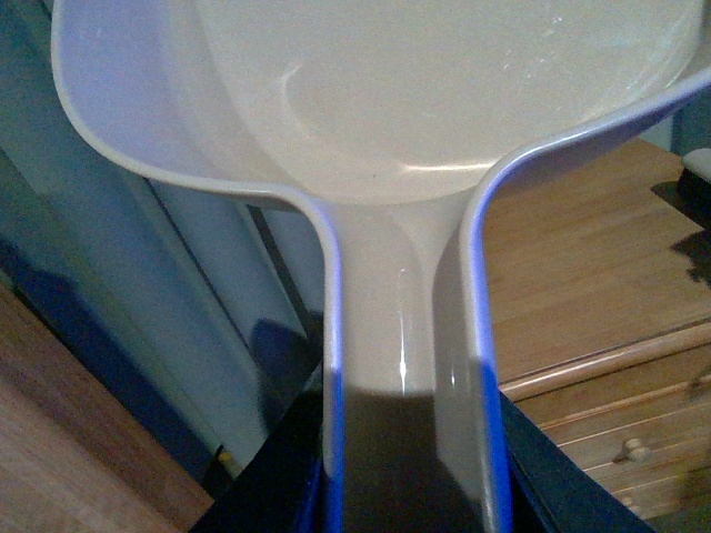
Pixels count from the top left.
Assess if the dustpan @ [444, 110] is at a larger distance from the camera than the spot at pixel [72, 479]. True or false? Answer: false
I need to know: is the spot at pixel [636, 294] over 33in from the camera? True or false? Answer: false
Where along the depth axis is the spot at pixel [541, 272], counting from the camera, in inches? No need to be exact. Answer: 21in
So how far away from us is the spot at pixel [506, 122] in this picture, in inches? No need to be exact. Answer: 6in
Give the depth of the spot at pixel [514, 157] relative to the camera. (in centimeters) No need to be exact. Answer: 8cm
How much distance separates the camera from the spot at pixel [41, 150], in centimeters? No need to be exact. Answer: 59cm
